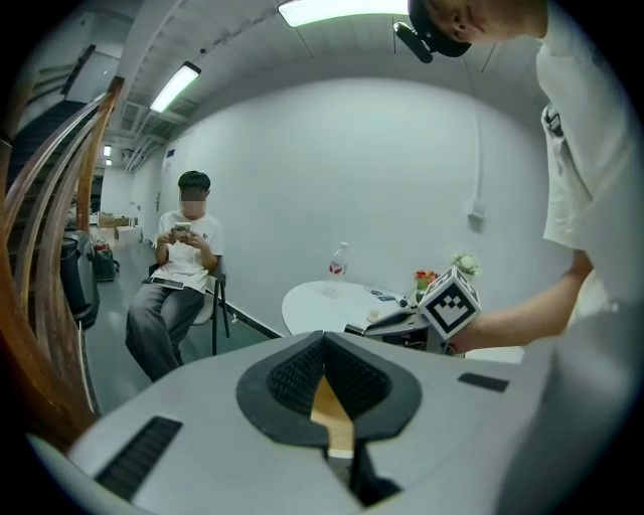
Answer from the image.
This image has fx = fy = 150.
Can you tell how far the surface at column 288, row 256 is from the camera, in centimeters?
104.5 centimeters

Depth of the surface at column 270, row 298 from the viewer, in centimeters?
115.2 centimeters

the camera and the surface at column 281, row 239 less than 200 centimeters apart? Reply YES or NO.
YES

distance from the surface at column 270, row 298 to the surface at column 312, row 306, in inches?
29.4 inches

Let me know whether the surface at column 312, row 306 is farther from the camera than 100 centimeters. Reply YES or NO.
NO

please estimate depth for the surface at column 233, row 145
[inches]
45.0 inches

